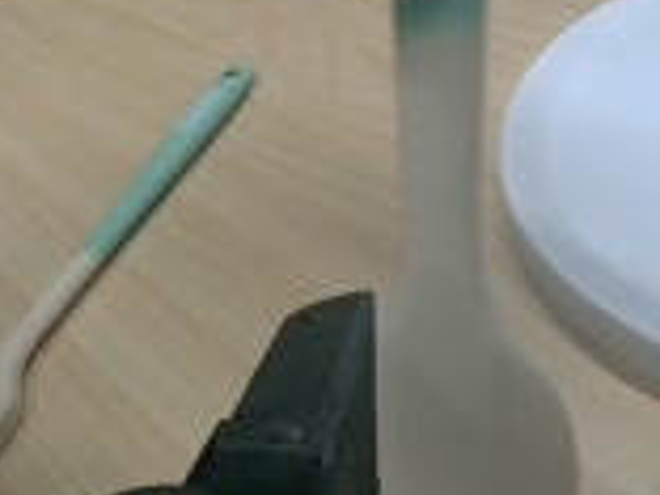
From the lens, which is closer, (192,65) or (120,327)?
(120,327)

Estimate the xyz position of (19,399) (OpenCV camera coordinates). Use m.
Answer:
(-0.080, 0.040, 0.252)

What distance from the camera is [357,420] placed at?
0.09 m

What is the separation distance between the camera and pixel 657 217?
0.750ft

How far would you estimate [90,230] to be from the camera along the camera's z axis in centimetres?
30.9

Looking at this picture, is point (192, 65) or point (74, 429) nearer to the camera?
point (74, 429)

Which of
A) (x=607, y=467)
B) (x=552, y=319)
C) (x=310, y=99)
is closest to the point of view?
(x=607, y=467)

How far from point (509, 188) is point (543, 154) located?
0.058ft

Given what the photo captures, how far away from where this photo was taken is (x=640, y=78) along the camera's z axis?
0.906 ft

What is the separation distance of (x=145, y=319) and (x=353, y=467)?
19.2 cm

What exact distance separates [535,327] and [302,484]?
16.5 centimetres

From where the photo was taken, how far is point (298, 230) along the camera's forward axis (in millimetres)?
280

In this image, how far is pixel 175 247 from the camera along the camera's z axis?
0.29m

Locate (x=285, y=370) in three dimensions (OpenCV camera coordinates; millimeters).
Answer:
(-4, 11, 85)

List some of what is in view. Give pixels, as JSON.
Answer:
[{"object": "spatula", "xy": [467, 437]}]

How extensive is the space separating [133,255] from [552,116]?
0.13 meters

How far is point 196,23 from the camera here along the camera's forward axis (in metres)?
0.41

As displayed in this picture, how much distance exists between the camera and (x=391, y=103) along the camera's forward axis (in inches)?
12.64
